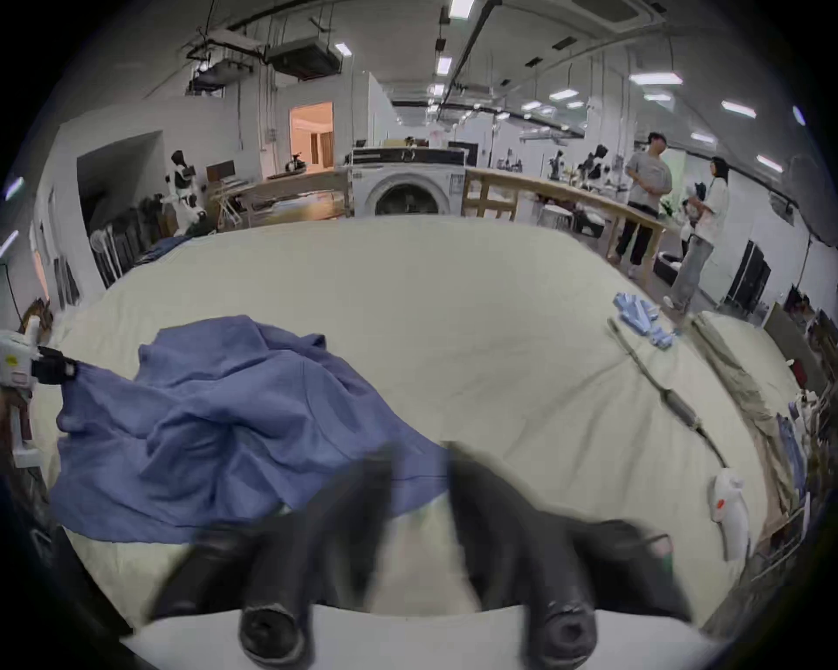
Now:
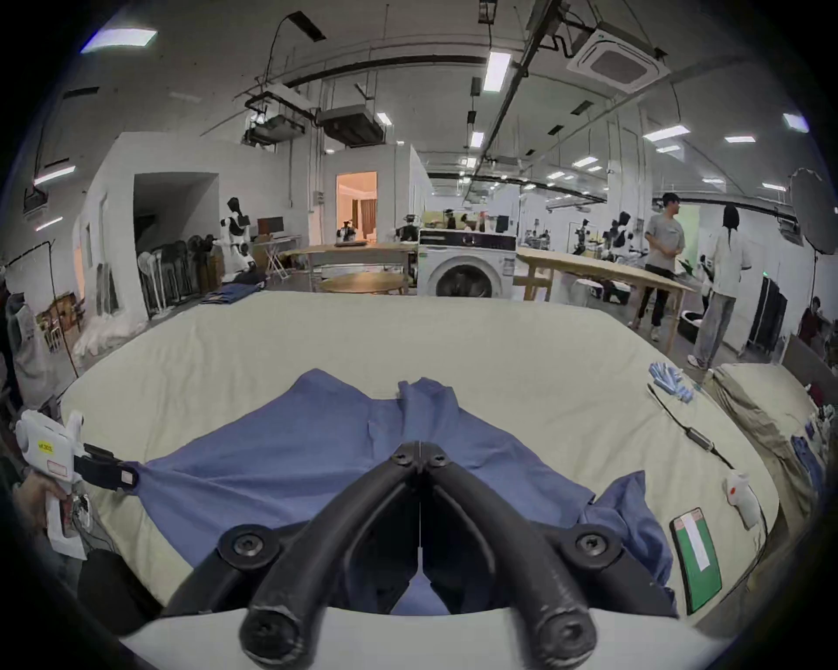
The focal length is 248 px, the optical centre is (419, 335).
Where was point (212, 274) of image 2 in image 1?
[165, 233]
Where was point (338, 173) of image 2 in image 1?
[291, 108]
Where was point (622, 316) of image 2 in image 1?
[593, 247]
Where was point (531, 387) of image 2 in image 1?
[423, 312]
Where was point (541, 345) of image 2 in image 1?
[464, 260]
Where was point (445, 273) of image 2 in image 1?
[385, 194]
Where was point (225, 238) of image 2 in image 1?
[173, 194]
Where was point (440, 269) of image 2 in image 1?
[377, 189]
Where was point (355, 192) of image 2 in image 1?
[311, 125]
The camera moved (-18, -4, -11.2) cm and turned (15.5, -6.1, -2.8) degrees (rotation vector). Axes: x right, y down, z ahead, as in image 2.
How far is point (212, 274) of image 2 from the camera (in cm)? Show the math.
Same point in image 1: (165, 233)
Lens distortion: too large to triangulate
Depth by eye ≈ 349.8 cm
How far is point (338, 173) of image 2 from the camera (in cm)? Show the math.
Same point in image 1: (291, 108)
Lens distortion: too large to triangulate
Depth by eye ≈ 536.4 cm
